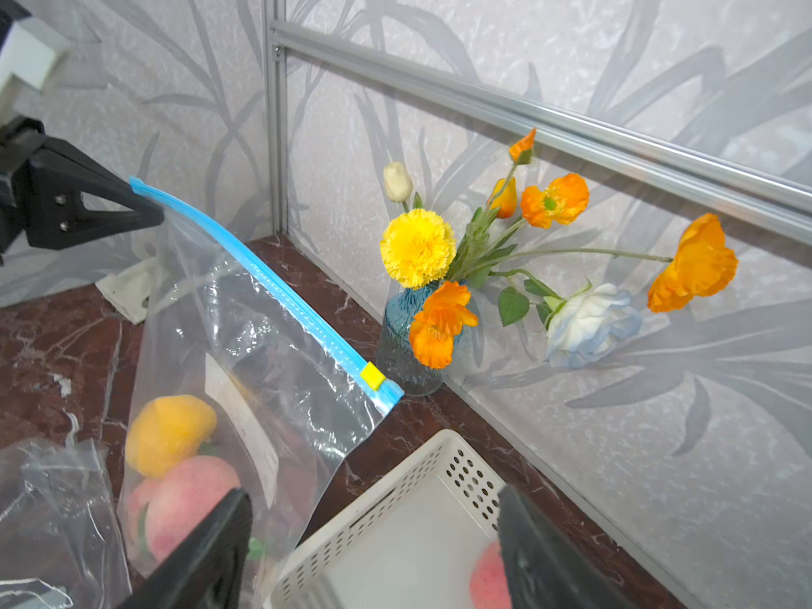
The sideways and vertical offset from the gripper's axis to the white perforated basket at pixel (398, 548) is 29mm to the right and 319mm down.
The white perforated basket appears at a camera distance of 392mm.
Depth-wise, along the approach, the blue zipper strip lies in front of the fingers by 107mm.
